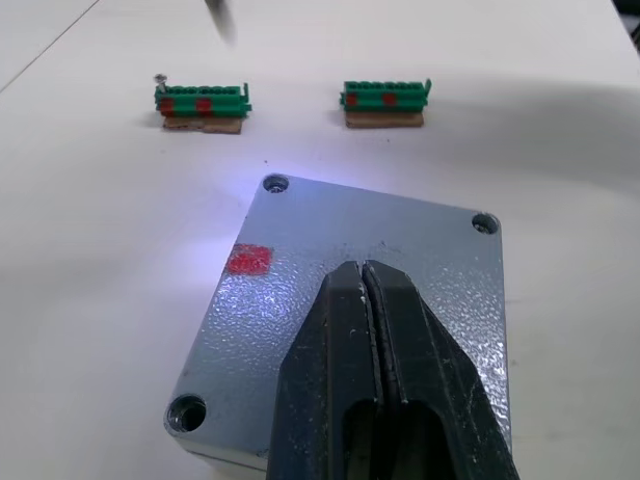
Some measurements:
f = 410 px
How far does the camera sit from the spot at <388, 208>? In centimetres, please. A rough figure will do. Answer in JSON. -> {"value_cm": 12}
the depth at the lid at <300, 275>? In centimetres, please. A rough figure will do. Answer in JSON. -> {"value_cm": 11}
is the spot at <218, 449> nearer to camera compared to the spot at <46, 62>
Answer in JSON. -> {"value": true}
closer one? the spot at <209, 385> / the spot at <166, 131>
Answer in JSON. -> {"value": "spot at <209, 385>"}
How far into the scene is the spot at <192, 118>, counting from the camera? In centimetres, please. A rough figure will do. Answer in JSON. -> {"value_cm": 21}
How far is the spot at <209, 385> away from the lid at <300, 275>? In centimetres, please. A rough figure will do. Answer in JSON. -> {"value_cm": 3}
